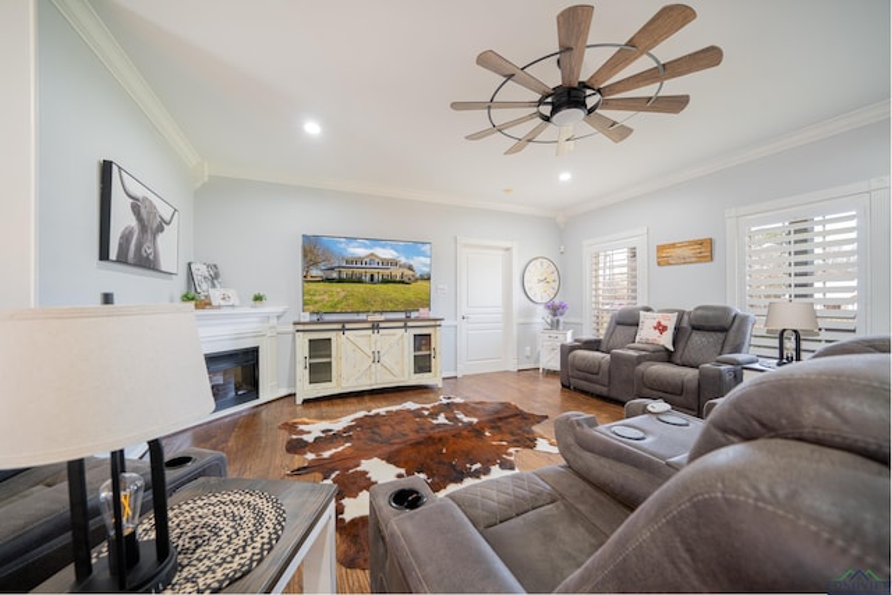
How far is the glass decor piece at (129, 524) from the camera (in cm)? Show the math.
Opposite edges: (136, 473), (128, 566)
True span ≈ 19.4 cm
Apparent span = sqrt((136 - 128)^2 + (566 - 473)^2) = 93 px
Focal length ≈ 310 px
Depth = focal length * true span / apparent span = 310 * 19.4 / 93 = 64.7 cm
